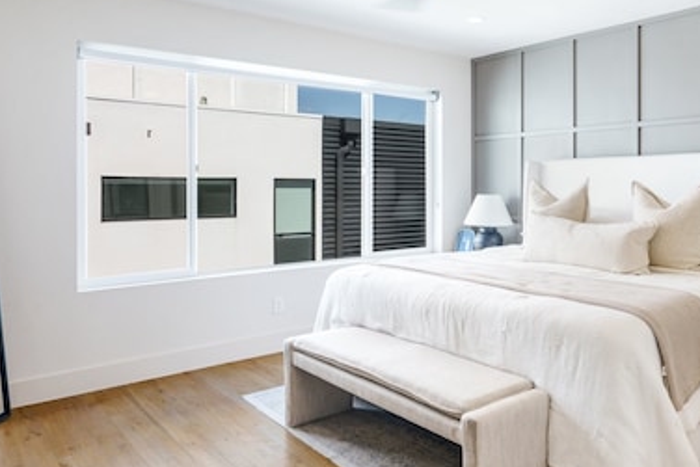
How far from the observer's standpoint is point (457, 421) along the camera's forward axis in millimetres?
2084

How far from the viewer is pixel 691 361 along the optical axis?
2083mm

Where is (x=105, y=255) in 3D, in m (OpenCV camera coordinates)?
(-1.62, 0.14, 4.22)

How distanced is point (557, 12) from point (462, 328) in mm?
2591

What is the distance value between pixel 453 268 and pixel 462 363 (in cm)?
87

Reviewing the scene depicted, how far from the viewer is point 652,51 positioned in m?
3.87

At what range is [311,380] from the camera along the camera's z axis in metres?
3.11

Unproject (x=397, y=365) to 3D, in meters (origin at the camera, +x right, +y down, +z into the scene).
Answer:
(0.21, 0.56, 2.46)

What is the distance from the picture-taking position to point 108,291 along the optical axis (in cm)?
392

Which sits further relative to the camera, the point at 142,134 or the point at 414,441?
the point at 142,134

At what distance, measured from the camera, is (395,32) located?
4.57 m

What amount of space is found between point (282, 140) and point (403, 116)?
1.14 meters

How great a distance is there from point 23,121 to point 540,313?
3.11 metres

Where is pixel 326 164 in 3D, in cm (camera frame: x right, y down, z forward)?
(-19, -65, 537)

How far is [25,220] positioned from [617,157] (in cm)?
396

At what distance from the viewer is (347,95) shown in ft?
16.7

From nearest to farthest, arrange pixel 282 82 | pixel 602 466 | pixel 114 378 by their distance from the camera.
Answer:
pixel 602 466, pixel 114 378, pixel 282 82

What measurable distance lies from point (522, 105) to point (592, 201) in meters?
1.29

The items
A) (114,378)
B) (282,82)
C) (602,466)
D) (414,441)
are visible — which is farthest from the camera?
(282,82)

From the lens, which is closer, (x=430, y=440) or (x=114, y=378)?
(x=430, y=440)

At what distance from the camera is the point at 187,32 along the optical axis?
4.01 metres

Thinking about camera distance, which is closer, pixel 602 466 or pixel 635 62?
pixel 602 466

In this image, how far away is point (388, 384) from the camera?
7.92ft
